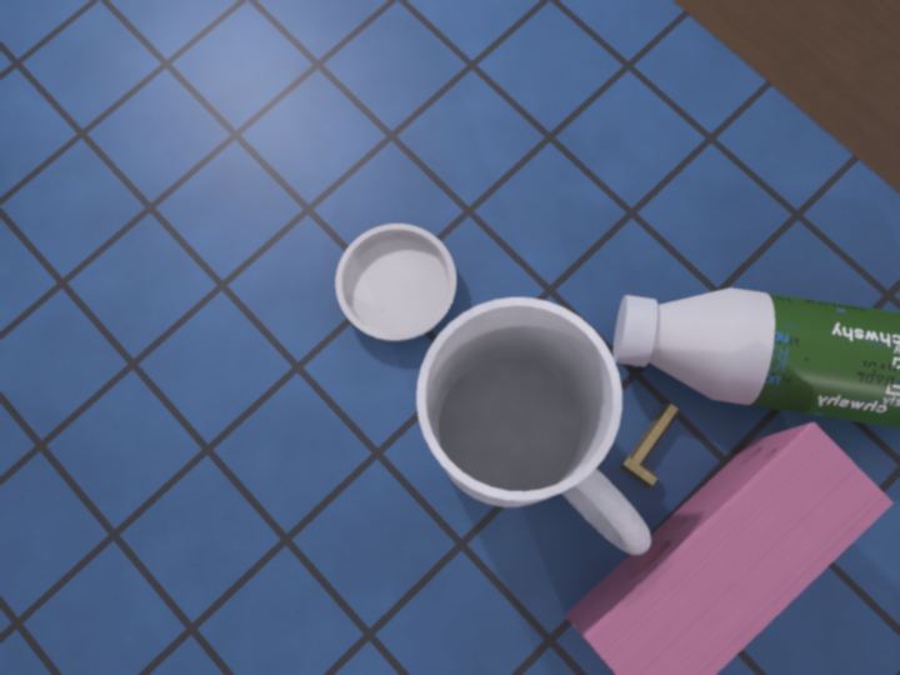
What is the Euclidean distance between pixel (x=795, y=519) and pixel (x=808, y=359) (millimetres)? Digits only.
70

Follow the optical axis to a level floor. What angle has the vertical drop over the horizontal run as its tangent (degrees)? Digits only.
77

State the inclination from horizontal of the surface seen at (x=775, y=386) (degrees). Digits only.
50

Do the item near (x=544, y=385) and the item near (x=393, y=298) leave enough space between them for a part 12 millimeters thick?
Yes.

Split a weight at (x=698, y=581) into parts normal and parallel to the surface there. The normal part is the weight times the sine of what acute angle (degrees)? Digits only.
90

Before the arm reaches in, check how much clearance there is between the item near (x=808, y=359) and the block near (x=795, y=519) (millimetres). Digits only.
12

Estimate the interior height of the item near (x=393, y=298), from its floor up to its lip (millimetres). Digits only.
10

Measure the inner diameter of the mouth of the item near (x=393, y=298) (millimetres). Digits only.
51

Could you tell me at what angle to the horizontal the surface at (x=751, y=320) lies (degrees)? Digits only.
13

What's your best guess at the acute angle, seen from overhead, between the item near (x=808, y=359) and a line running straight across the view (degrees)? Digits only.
9

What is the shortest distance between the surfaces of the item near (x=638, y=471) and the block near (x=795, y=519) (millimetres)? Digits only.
15

